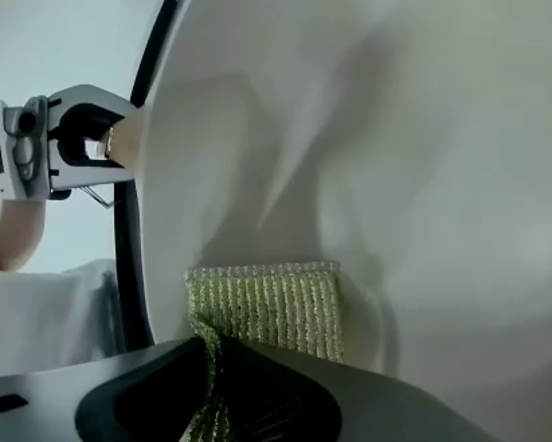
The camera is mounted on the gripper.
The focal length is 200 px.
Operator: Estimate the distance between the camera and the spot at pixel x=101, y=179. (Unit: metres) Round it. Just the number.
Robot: 0.14
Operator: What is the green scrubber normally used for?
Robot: It is normally used for scrubbing and cleaning dishes or surfaces.
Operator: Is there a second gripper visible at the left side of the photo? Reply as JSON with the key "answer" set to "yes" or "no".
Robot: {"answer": "yes"}
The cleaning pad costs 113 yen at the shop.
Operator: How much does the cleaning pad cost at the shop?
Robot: 113 yen
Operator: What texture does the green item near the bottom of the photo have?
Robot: It has a ribbed, knitted texture with raised rows and some shiny threads.
